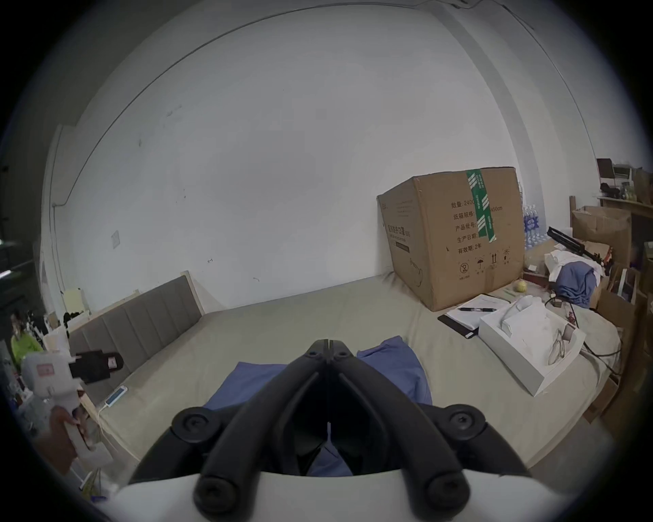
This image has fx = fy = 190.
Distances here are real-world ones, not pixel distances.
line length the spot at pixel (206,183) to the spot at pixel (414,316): 1.5 metres
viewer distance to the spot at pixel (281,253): 1.3 metres
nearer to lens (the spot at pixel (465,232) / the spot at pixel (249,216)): the spot at pixel (465,232)
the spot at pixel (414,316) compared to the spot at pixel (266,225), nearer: the spot at pixel (414,316)
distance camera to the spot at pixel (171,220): 1.2 metres
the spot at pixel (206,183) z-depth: 1.2 metres
